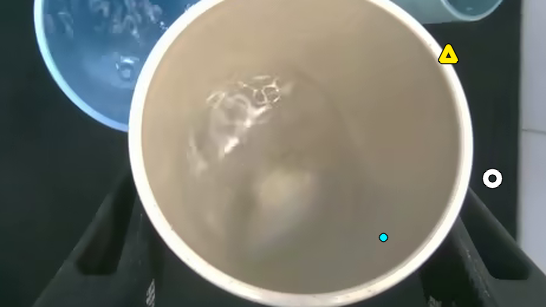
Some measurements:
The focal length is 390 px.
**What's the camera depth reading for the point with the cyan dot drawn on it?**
9.5 cm

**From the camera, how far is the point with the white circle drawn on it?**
45.3 cm

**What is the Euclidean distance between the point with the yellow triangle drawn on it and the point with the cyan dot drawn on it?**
33.0 cm

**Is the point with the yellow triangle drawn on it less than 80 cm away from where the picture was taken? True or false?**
true

